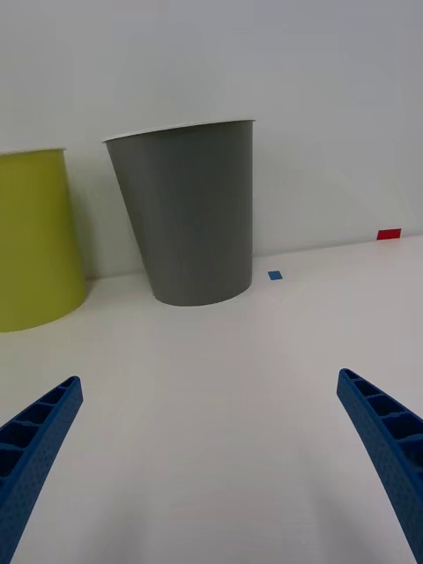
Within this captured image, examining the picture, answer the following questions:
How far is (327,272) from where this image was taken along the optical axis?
1.748 feet

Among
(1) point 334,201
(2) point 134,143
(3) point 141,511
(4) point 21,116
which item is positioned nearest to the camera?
(3) point 141,511

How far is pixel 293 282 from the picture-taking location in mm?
516

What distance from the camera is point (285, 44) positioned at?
1.716 ft

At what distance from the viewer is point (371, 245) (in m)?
0.628

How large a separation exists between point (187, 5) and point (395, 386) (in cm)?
56.4

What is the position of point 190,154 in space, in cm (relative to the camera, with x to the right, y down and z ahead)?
(-2.2, -14.5, 38.9)

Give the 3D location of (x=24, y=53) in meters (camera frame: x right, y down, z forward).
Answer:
(-0.274, -0.339, 0.505)

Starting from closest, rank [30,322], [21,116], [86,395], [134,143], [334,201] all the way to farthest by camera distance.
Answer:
[86,395], [134,143], [30,322], [21,116], [334,201]

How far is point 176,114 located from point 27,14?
0.242 metres

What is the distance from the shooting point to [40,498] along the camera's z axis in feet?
0.753

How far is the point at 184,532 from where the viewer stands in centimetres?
19.7

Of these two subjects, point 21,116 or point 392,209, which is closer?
point 21,116

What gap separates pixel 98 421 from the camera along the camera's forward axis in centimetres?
29.1

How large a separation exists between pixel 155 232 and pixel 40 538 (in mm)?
325

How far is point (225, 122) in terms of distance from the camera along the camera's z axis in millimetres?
388

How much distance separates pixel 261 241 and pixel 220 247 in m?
0.212

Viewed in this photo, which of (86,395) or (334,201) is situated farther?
(334,201)

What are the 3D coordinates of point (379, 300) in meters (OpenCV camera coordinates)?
(0.211, 0.023, 0.429)

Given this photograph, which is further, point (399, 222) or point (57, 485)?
point (399, 222)

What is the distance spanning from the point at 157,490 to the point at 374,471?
0.140 m

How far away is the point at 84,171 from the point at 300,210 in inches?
15.01

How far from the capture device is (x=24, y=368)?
1.255 ft
